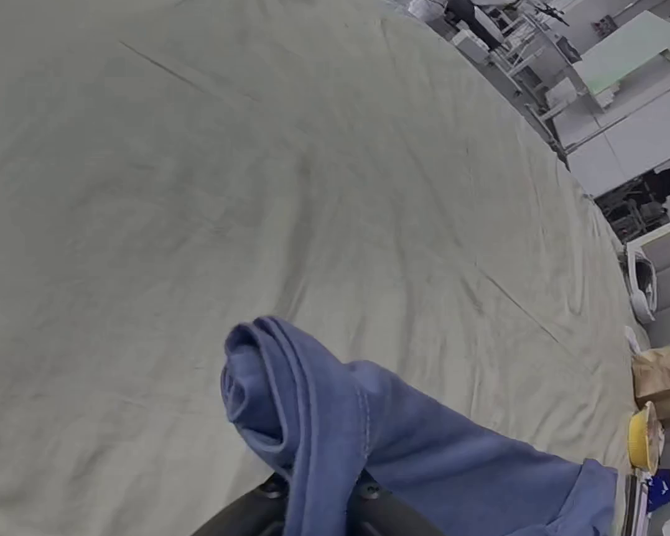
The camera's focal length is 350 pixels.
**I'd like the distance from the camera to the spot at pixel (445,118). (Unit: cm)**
Around 53.8 cm.

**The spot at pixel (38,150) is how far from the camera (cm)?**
Around 18.6 cm.

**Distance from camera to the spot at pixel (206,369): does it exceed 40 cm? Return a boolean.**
False

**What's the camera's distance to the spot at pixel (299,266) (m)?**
Around 0.265 m.

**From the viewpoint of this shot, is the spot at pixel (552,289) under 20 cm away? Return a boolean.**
False

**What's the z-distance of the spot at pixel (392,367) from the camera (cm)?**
Around 27.3 cm.

